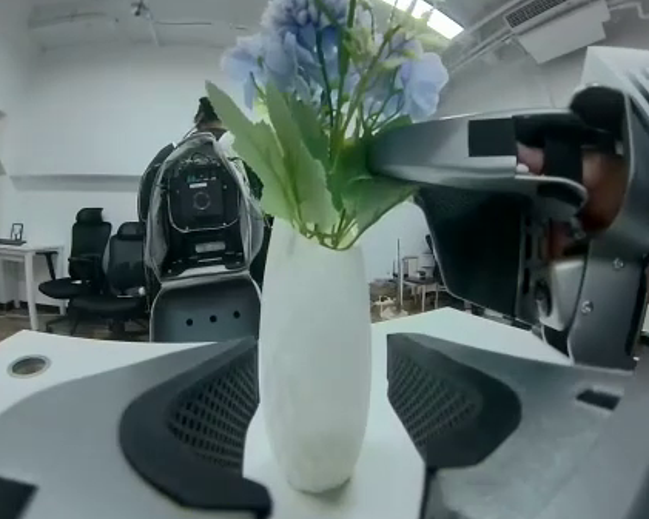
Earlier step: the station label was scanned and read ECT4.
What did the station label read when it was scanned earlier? ECT4
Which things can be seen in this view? Vase, flowers, gripper jaws, tables, office chairs, backpack device, ceiling light
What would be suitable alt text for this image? A vase of blue flowers between two gripper jaws in a white room.
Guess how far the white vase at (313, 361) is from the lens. 0.134 m.
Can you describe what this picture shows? A gripper's two jaws are on either side of a white vase of blue flowers on a white table, with a person wearing a large equipment backpack and some office chairs behind it.
